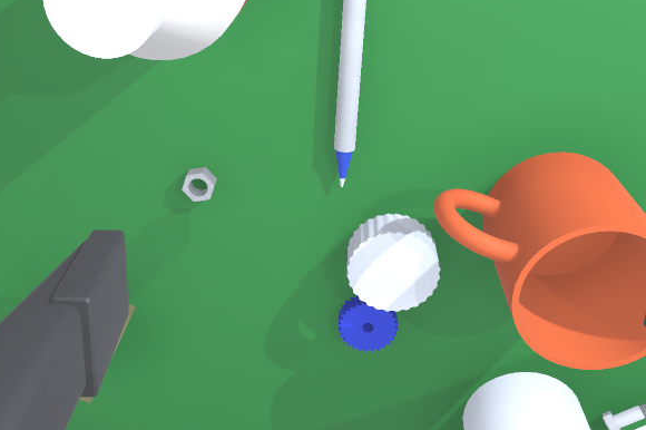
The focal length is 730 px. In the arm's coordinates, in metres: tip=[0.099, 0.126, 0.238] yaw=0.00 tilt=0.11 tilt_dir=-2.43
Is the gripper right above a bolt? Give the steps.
Bolt: pixel (624, 418)
Where the gripper would land: (368, 28)
Error right in the picture: about 0.167 m
Error up in the picture: about -0.224 m
Picture right, in the arm's axes = (cos(yaw), sin(yaw)) = (cos(0.00), sin(0.00)) = (1.000, 0.000)
Picture up, in the arm's axes = (-sin(yaw), cos(yaw)) = (0.000, 1.000)
Move = error right * picture right + error up * picture up = 0.167 * (1.000, 0.000) + (-0.224) * (0.000, 1.000) = (0.167, -0.224) m
Target = tip + move = (0.099, 0.126) + (0.167, -0.224) = (0.266, -0.098) m
Distance to move = sqrt(0.167^2 + (-0.224)^2) = 0.279 m
Lined up (within 0.02 m)? 0.279 >= 0.02, so no
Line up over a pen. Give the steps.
Pen: pixel (351, 46)
Where the gripper would land: (368, 28)
Error right in the picture: about -0.008 m
Error up in the picture: about -0.006 m
Picture right, in the arm's axes = (cos(yaw), sin(yaw)) = (cos(0.00), sin(0.00)) = (1.000, 0.000)
Picture up, in the arm's axes = (-sin(yaw), cos(yaw)) = (0.000, 1.000)
Move = error right * picture right + error up * picture up = -0.008 * (1.000, 0.000) + (-0.006) * (0.000, 1.000) = (-0.008, -0.006) m
Target = tip + move = (0.099, 0.126) + (-0.008, -0.006) = (0.091, 0.120) m
Distance to move = sqrt((-0.008)^2 + (-0.006)^2) = 0.010 m
Lined up to begin with (within 0.02 m)? 0.010 < 0.02, so yes
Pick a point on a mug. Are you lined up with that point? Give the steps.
Mug: pixel (576, 277)
Where the gripper would land: (368, 28)
Error right in the picture: about 0.122 m
Error up in the picture: about -0.129 m
Picture right, in the arm's axes = (cos(yaw), sin(yaw)) = (cos(0.00), sin(0.00)) = (1.000, 0.000)
Picture up, in the arm's axes = (-sin(yaw), cos(yaw)) = (0.000, 1.000)
Move = error right * picture right + error up * picture up = 0.122 * (1.000, 0.000) + (-0.129) * (0.000, 1.000) = (0.122, -0.129) m
Target = tip + move = (0.099, 0.126) + (0.122, -0.129) = (0.221, -0.003) m
Distance to move = sqrt(0.122^2 + (-0.129)^2) = 0.178 m
Lined up (within 0.02 m)? 0.178 >= 0.02, so no
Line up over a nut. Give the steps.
Nut: pixel (194, 191)
Where the gripper would land: (368, 28)
Error right in the picture: about -0.090 m
Error up in the picture: about -0.093 m
Picture right, in the arm's axes = (cos(yaw), sin(yaw)) = (cos(0.00), sin(0.00)) = (1.000, 0.000)
Picture up, in the arm's axes = (-sin(yaw), cos(yaw)) = (0.000, 1.000)
Move = error right * picture right + error up * picture up = -0.090 * (1.000, 0.000) + (-0.093) * (0.000, 1.000) = (-0.090, -0.093) m
Target = tip + move = (0.099, 0.126) + (-0.090, -0.093) = (0.009, 0.033) m
Distance to move = sqrt((-0.090)^2 + (-0.093)^2) = 0.129 m
Lined up to begin with (within 0.02 m)? 0.129 >= 0.02, so no
